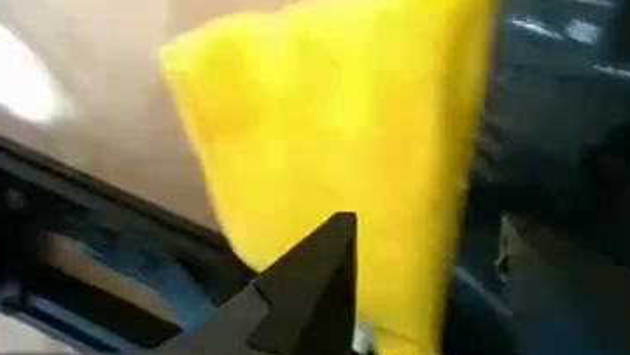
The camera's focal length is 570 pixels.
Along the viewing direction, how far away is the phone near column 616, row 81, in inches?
Around 4.8 inches.
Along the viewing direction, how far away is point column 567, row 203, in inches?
Around 5.3 inches.
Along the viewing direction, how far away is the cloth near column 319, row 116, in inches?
Around 7.4 inches.
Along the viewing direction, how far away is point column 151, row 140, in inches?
Around 10.0 inches.
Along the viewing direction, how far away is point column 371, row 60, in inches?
Around 6.8 inches.
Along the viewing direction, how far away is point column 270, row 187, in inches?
Around 7.9 inches.
